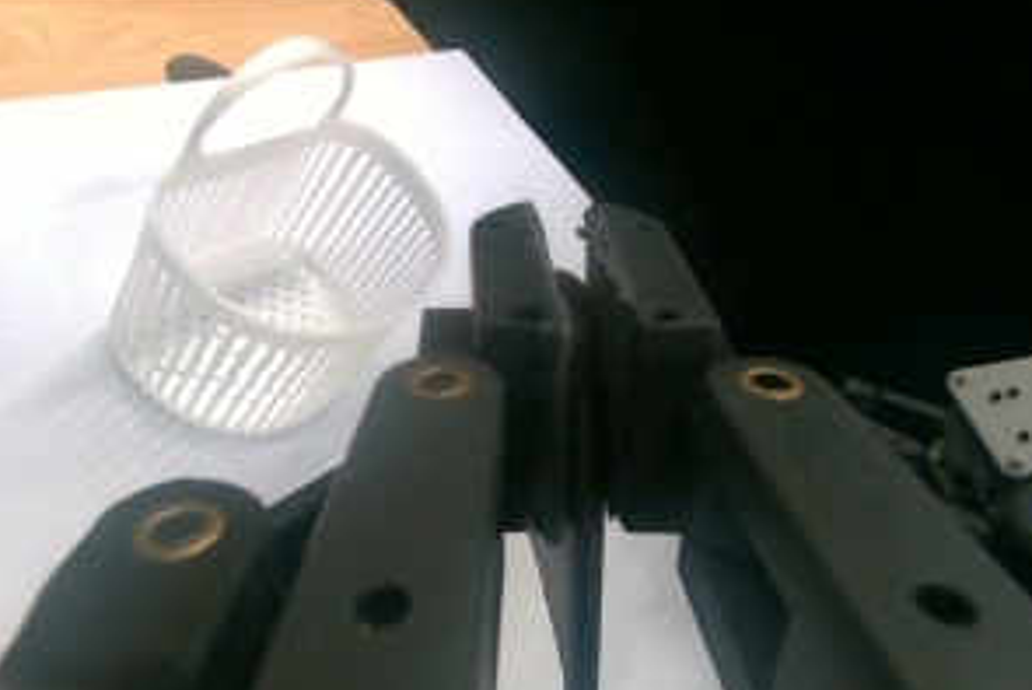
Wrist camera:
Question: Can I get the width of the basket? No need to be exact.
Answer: 97 mm

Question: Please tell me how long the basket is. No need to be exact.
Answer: 154 mm

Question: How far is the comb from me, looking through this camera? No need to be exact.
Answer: 105 mm

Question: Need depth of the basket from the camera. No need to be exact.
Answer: 397 mm

